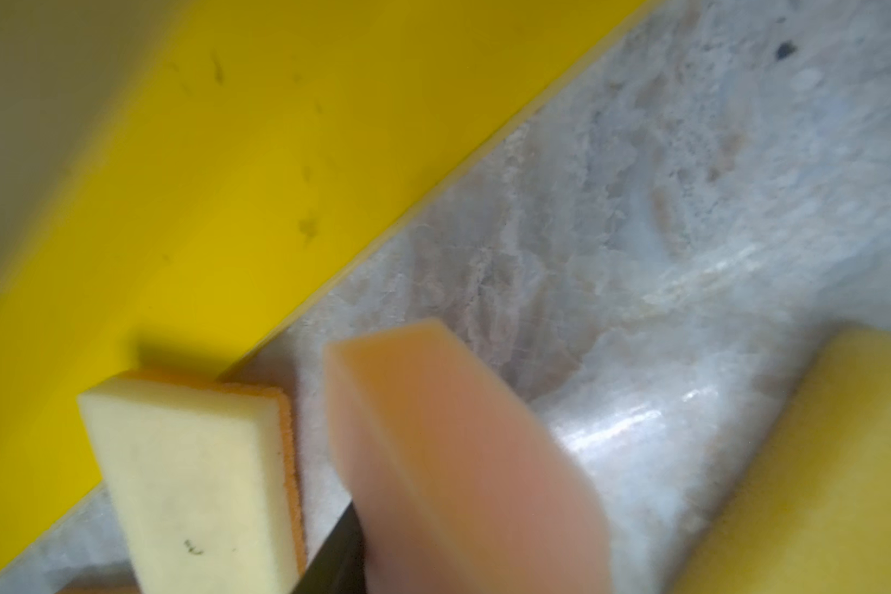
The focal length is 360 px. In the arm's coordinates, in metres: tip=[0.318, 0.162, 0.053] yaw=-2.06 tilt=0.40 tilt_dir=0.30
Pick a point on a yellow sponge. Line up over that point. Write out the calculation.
Yellow sponge: at (852, 535)
Where the gripper would land: (474, 428)
Error right in the image ≈ 0.093 m
Error up in the image ≈ 0.003 m
Image right, in the arm's axes = (cos(yaw), sin(yaw)) = (cos(-2.06), sin(-2.06)) = (-0.470, -0.883)
Image up, in the arm's axes = (-sin(yaw), cos(yaw)) = (0.883, -0.470)
Move = error right × image right + error up × image up = 0.093 × (-0.470, -0.883) + 0.003 × (0.883, -0.470) = (-0.041, -0.084) m
New position = tip + move = (0.318, 0.162) + (-0.041, -0.084) = (0.277, 0.078) m
Length of the move = √((-0.041)² + (-0.084)²) = 0.093 m
Lined up before the move (within 0.02 m)? 0.093 ≥ 0.02, so no
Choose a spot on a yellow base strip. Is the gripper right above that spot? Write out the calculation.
Yellow base strip: at (317, 93)
Where the gripper would land: (474, 428)
Error right in the image ≈ -0.046 m
Error up in the image ≈ 0.104 m
Image right, in the arm's axes = (cos(yaw), sin(yaw)) = (cos(-2.06), sin(-2.06)) = (-0.470, -0.883)
Image up, in the arm's axes = (-sin(yaw), cos(yaw)) = (0.883, -0.470)
Move = error right × image right + error up × image up = -0.046 × (-0.470, -0.883) + 0.104 × (0.883, -0.470) = (0.113, -0.008) m
New position = tip + move = (0.318, 0.162) + (0.113, -0.008) = (0.431, 0.154) m
Length of the move = √(0.113² + (-0.008)²) = 0.113 m
Lined up (within 0.02 m)? 0.113 ≥ 0.02, so no
